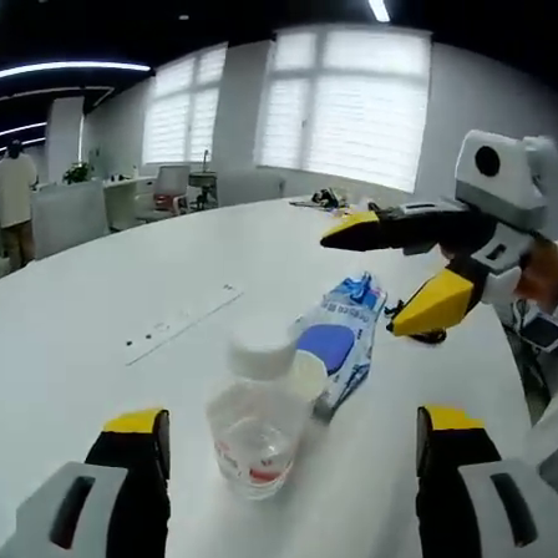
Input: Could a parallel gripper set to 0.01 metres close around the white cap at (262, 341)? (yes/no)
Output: No
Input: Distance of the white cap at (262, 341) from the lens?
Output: 11.1 centimetres
